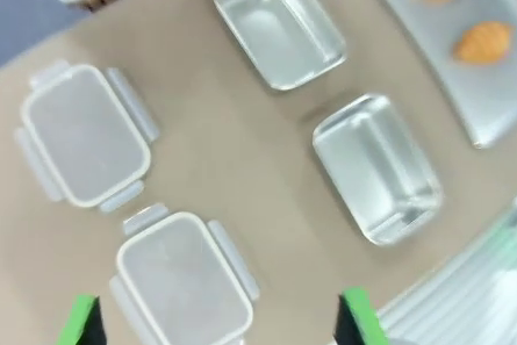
Edge to edge, the lid at pixel (x=93, y=149) spans 5.3 inches.
The z-distance from the camera to the baking tray at pixel (x=493, y=96) is 24.1 inches.
